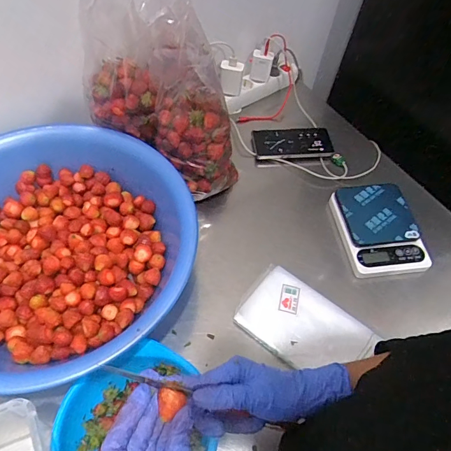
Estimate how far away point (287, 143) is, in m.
0.82
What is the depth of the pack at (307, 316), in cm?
60.0
